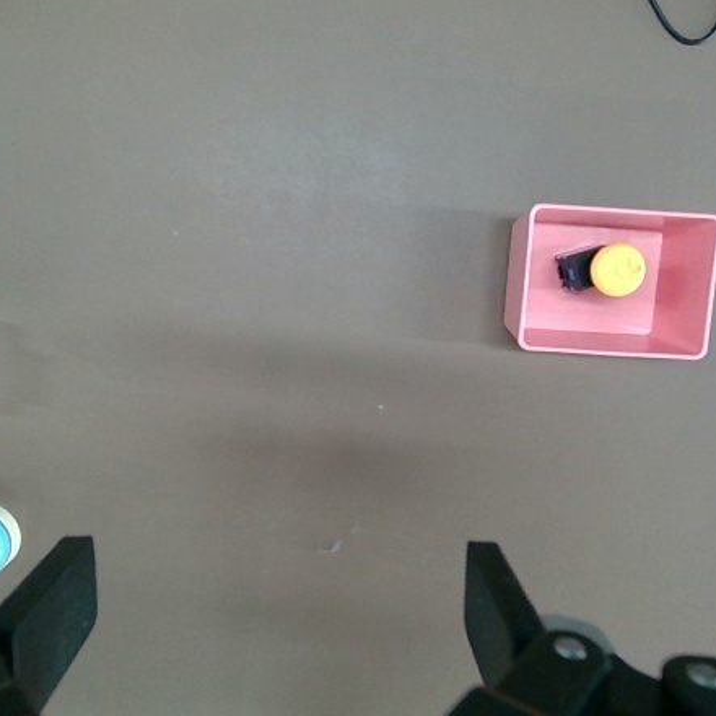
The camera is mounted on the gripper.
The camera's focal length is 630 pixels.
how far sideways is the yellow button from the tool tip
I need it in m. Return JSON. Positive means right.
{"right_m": 0.224}
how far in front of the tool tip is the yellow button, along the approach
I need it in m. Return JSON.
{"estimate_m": 0.297}
